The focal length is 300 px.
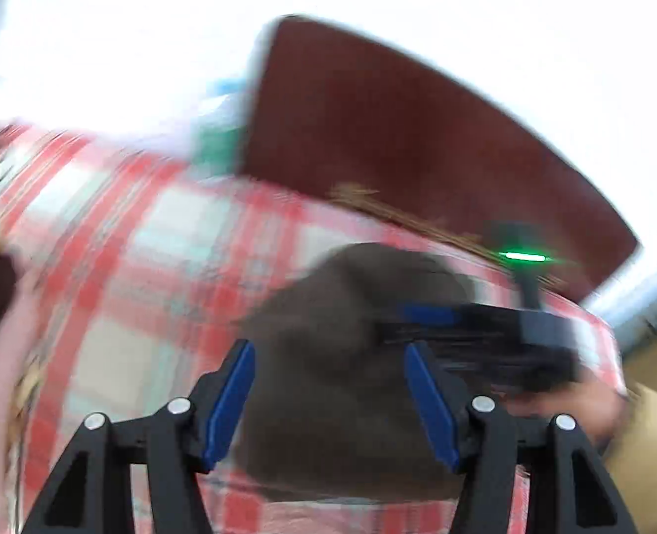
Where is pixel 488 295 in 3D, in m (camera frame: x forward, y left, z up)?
(0.443, -0.259, -0.045)

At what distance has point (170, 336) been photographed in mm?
265

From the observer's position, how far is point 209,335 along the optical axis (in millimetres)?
281

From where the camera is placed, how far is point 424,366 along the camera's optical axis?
0.098 m

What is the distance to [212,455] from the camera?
0.063m

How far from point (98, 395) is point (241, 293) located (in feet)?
0.613

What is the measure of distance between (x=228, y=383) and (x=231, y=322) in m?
0.220

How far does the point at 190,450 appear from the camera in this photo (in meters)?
0.061

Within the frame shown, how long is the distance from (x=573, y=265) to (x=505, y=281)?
7.65 inches

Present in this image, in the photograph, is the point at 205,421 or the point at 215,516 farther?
the point at 215,516

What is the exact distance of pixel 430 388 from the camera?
88 mm

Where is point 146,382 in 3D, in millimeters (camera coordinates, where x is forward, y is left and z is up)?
(231, 170, -105)

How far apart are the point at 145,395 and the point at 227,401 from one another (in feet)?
0.689

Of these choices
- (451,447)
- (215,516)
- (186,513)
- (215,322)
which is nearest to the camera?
(186,513)

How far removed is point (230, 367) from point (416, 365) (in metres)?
0.067

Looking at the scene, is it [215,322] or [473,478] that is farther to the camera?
[215,322]

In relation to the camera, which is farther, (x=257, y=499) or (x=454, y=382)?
(x=257, y=499)

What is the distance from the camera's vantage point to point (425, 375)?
0.309ft

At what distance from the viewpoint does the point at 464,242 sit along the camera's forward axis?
49.5 centimetres

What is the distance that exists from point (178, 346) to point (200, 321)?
0.118 feet

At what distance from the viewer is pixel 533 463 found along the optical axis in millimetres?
62

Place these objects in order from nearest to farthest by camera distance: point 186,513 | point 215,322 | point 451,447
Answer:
point 186,513, point 451,447, point 215,322

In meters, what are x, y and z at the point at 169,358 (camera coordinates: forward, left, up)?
(0.254, 0.153, -0.086)
